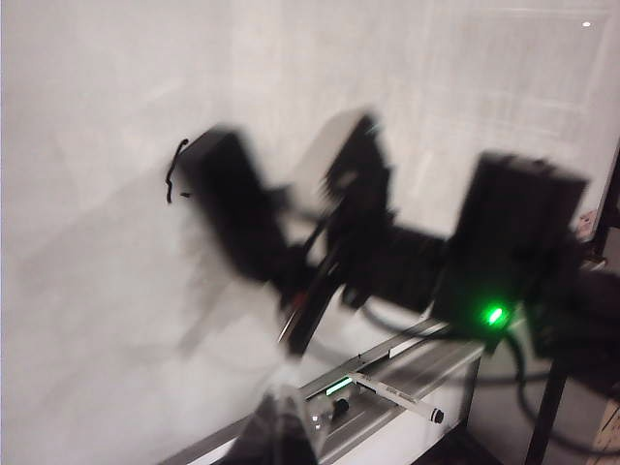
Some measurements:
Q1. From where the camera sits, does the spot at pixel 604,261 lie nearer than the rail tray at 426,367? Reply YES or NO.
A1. NO.

